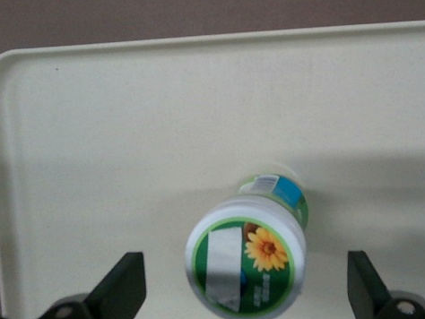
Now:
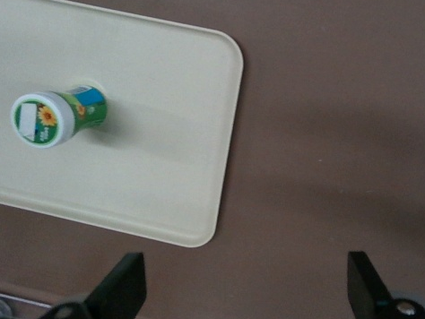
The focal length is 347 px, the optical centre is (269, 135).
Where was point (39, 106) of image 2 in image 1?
[246, 230]
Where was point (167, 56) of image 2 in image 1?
[408, 89]
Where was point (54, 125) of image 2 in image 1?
[283, 267]
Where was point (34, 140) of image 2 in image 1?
[240, 308]
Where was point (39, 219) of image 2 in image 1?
out of view
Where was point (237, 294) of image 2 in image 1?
out of view
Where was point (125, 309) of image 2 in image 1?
on the gripper
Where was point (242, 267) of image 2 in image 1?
out of view
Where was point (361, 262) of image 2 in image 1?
on the gripper
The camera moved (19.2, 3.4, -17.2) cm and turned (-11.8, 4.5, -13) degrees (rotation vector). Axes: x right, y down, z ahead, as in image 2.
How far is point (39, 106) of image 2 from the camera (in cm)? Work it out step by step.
In image 1: (246, 230)
Lens distortion: small
Without the rotation = (246, 230) rotated by (11.8, -4.5, 13) degrees = (207, 147)
Disparity in x = 207 - 39 = 168 px
Pixels from centre = 207 - 269 = -62 px
Depth = (focal length · move right - pixels from centre · move ahead) / disparity = (347 · 19.2 - (-62) · (-17.2)) / 168 = (6662.4 - 1066.4) / 168 = 5596 / 168 = 33.3 cm
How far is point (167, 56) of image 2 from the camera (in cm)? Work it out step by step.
In image 1: (408, 89)
Lens distortion: small
Without the rotation = (408, 89) rotated by (11.8, -4.5, 13) degrees = (397, 47)
Disparity in x = 397 - 167 = 230 px
Pixels from centre = 397 - 269 = 128 px
Depth = (focal length · move right - pixels from centre · move ahead) / disparity = (347 · 19.2 - 128 · (-17.2)) / 230 = (6662.4 - (-2201.6)) / 230 = 8864 / 230 = 38.5 cm
